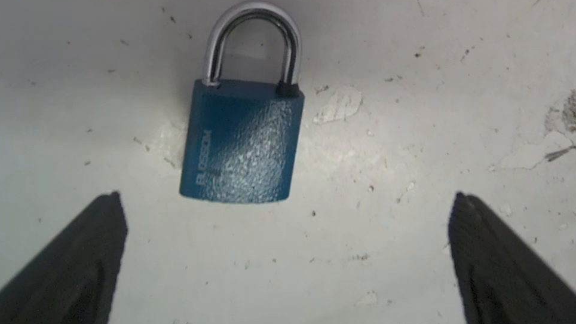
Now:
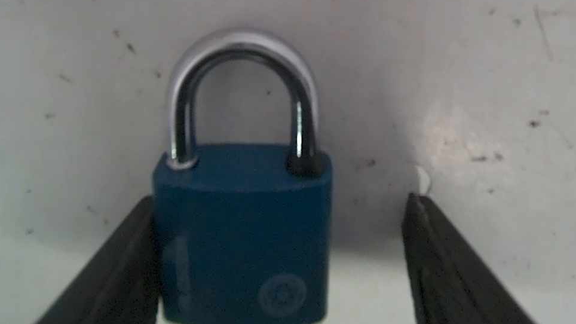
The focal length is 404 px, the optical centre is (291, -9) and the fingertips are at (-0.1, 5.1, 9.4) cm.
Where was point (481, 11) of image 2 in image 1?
out of view
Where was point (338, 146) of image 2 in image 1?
[305, 79]
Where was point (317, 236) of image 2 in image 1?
[292, 136]
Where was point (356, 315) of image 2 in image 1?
[321, 199]
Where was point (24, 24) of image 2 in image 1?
[98, 5]
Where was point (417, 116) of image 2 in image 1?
[352, 55]
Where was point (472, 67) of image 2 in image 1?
[381, 22]
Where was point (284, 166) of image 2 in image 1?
[275, 91]
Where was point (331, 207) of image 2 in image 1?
[301, 119]
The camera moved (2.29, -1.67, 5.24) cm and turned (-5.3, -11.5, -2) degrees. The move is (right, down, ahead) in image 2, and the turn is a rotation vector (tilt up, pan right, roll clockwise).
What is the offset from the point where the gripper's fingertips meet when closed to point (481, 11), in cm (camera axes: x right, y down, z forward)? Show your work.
Same point in image 1: out of view, so can't triangulate
Depth ≈ 8.5 cm
Right of the camera = (x - centre x) × depth / focal length = (481 - 291) × 8.5 / 404 = 4.0 cm
Down from the camera = (y - centre y) × depth / focal length = (11 - (-9)) × 8.5 / 404 = 0.4 cm
Offset = (right, down, depth) - fingertips = (4.0, 0.4, 8.5) - (-0.1, 5.1, 9.4) = (4.1, -4.7, -0.9) cm
If I closed now, would that point be between the fingertips? no
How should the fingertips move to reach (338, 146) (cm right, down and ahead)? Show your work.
Same point in image 1: (305, 79)
Lens distortion: small
With the camera's turn undone = (305, 79) rotated by (5.3, 11.5, 2) degrees = (385, 44)
Parallax in y = 44 - 146 = -102 px
Pixels from centre = 44 - (-9) = 53 px
Depth = (focal length × move down - pixels from centre × move ahead) / parallax = (404 × (-1.67) - 53 × 5.24) / (-102) = (-674.68 - 277.72) / (-102) = -952.4 / (-102) = 9.3 cm
Right of the camera ≈ 1.1 cm
Down from the camera ≈ 3.4 cm
Offset = (right, down, depth) - fingertips = (1.1, 3.4, 9.3) - (-0.1, 5.1, 9.4) = (1.2, -1.7, -0.1) cm
If I closed now, would that point be between the fingertips? maybe
